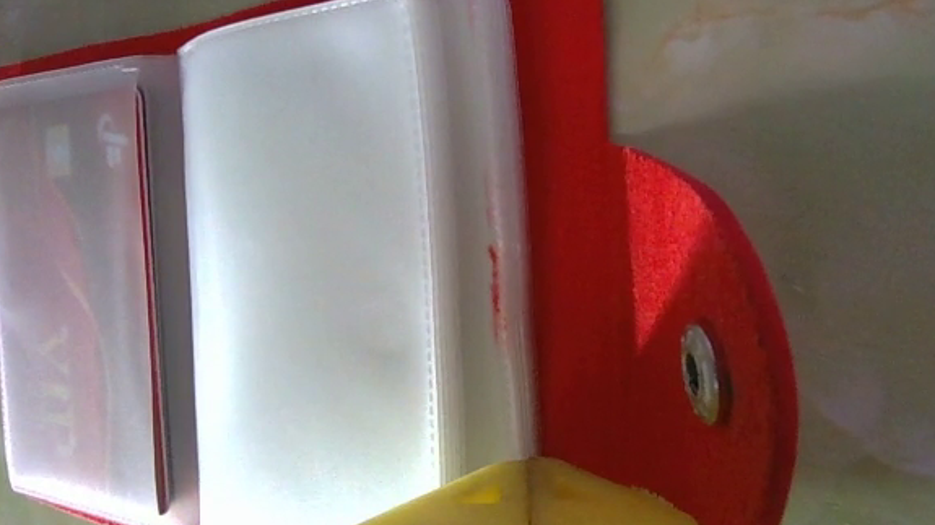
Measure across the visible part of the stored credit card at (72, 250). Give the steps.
Physical span ≈ 8.7 cm
Edge pixels: (62, 100), (91, 512)
Apparent span = √((91 - 62)² + (512 - 100)²) = 413 px
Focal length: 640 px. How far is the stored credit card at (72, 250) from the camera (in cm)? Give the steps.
Distance from the camera = focal length · physical span / apparent span = 640 · 8.7 / 413 = 13.5 cm
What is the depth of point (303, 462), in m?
0.100
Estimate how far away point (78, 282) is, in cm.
13.1
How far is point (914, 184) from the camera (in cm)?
7.5
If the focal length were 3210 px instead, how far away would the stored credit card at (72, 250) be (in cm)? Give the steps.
Distance from the camera = focal length · physical span / apparent span = 3210 · 8.7 / 413 = 67.6 cm
